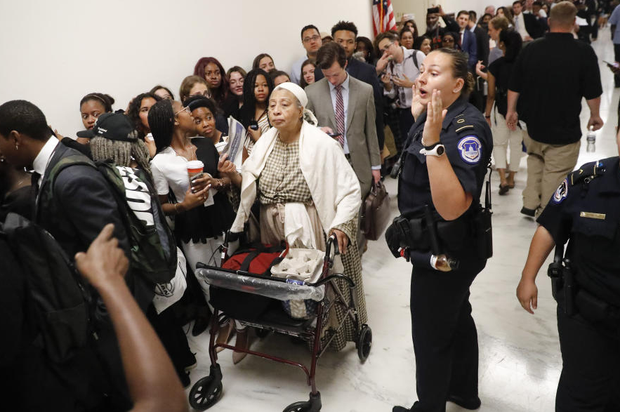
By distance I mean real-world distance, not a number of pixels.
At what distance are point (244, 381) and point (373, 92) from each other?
8.69 ft

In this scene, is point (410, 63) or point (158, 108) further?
point (410, 63)

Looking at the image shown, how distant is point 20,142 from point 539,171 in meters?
4.08

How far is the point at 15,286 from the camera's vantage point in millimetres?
1447

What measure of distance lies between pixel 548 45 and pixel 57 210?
12.4 ft

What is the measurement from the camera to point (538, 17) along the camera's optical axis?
12.0 metres

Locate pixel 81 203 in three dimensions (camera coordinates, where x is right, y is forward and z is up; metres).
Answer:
(-1.02, 1.99, 0.01)

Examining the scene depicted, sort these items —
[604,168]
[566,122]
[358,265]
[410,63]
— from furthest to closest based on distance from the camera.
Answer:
[410,63] → [566,122] → [358,265] → [604,168]

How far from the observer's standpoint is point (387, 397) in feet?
8.67

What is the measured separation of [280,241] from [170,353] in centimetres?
100

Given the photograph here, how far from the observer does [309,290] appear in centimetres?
230

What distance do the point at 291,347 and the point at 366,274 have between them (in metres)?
1.07

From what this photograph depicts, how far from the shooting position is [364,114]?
3.90 meters

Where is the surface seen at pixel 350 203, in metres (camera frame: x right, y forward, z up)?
(0.25, 2.70, 0.02)

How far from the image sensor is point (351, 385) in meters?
2.76

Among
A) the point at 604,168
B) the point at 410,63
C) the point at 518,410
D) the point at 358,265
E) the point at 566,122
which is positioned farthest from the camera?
the point at 410,63

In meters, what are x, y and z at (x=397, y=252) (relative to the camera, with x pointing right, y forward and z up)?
(0.43, 2.22, -0.23)

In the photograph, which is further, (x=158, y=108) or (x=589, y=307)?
(x=158, y=108)

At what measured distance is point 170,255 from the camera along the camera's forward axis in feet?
7.89

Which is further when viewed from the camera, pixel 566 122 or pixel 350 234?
pixel 566 122

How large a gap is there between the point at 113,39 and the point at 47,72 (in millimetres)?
661

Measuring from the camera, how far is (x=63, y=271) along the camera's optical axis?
1.65 meters

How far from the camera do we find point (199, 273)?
8.76 feet
